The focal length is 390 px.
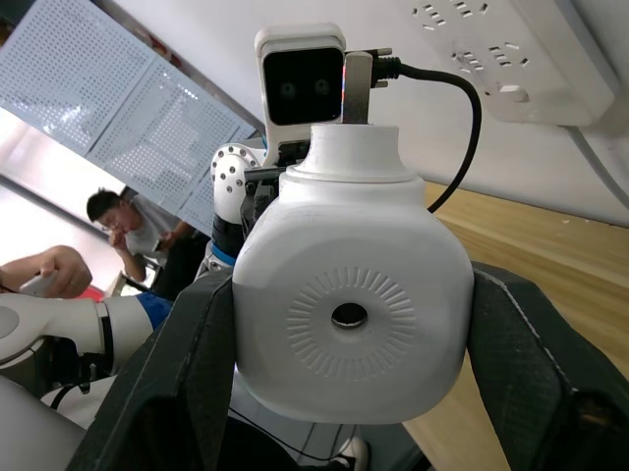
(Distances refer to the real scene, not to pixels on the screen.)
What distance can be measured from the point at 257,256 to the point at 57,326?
0.296 meters

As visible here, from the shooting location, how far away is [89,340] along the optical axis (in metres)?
0.303

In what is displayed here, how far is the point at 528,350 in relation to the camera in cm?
6.6

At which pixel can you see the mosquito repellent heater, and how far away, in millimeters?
[354, 305], 92 millimeters

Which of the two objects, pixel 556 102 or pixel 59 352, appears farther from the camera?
pixel 59 352

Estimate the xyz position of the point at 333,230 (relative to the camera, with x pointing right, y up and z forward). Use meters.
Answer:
(0.004, 0.002, 0.084)

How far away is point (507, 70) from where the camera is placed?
22.5 centimetres

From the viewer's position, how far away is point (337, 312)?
93 mm

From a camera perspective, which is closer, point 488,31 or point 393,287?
point 393,287

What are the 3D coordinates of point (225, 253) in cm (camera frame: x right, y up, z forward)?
(-8.4, -1.4, 35.5)

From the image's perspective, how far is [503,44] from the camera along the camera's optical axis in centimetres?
20.8

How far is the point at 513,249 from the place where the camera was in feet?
1.441

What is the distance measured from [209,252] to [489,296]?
0.319m

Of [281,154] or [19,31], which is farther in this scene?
[19,31]

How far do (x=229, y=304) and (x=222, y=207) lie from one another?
252mm

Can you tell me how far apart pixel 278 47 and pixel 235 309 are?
15.0 centimetres

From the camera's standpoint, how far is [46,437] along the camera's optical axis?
0.823 feet

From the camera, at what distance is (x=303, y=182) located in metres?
0.090
